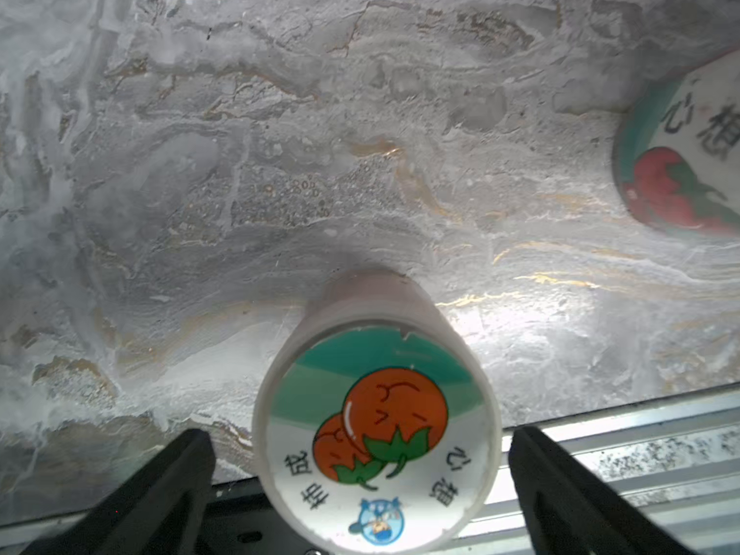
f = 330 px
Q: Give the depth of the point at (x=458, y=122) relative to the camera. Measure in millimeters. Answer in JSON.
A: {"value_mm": 176}
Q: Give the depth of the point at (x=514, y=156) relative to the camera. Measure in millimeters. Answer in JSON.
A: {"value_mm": 179}
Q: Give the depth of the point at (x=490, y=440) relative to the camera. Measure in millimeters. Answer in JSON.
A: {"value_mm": 107}
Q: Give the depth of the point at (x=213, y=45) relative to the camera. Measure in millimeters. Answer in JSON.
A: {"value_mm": 171}
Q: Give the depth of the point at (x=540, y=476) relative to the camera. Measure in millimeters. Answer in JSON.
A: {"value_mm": 87}
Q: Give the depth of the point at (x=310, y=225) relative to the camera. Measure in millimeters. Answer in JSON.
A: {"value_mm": 185}
